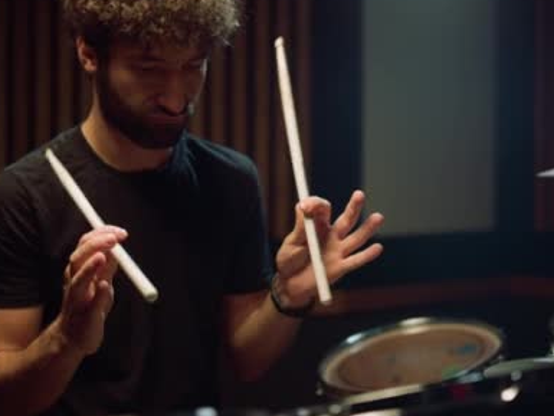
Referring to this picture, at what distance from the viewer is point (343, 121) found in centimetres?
369

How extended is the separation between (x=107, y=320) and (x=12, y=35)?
64.7 inches

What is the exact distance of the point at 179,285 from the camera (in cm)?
187

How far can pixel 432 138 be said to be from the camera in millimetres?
3954

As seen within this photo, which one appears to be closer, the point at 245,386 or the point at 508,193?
the point at 245,386

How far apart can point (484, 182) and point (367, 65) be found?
77 centimetres

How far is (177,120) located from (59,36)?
5.34 ft

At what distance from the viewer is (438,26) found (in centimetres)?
393

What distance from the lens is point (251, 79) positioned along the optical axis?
11.8ft

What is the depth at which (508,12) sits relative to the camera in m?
4.00

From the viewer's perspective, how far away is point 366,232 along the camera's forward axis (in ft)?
5.34

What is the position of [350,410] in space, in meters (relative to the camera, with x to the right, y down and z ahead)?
(0.08, 0.23, 1.05)

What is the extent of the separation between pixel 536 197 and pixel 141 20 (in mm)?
2672

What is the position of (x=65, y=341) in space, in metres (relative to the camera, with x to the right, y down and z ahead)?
(-0.34, 0.22, 1.51)

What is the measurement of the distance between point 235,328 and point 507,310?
2.32 meters

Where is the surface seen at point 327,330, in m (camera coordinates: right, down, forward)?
(0.19, 0.47, 3.60)

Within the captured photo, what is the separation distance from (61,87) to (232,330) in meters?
1.53

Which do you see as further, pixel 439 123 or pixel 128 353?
pixel 439 123

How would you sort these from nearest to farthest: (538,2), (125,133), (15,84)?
(125,133), (15,84), (538,2)

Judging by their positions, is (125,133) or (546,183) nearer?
(125,133)

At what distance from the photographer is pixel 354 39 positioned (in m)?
3.68

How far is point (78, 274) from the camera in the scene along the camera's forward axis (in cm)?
139

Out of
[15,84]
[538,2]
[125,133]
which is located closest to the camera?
[125,133]
